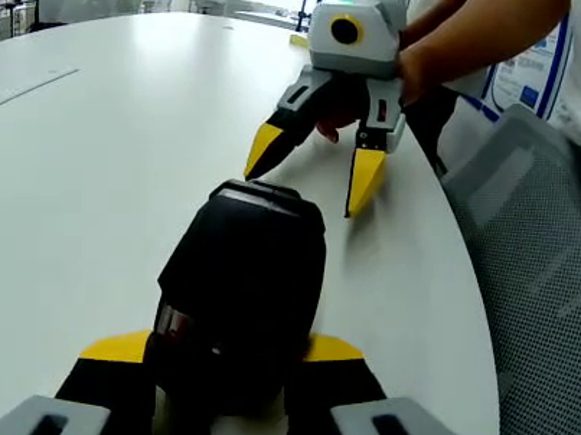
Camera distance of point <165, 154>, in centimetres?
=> 24.2 cm.
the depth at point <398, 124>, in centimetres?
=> 22.2 cm.
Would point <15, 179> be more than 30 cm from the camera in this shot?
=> Nope.
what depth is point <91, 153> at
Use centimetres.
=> 21.4 cm.
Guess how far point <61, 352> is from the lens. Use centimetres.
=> 10.0 cm.
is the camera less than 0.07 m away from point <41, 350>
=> Nope.
